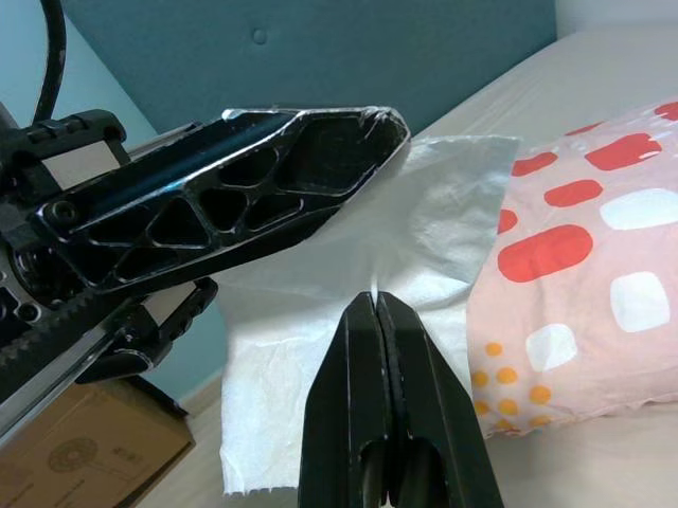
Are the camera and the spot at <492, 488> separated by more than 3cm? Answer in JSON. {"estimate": true}
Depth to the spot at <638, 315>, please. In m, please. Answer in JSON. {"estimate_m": 0.311}
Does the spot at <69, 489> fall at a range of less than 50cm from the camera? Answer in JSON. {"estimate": false}
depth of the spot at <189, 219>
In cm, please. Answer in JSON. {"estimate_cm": 8.1}
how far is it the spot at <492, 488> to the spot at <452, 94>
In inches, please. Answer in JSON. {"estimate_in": 37.8}
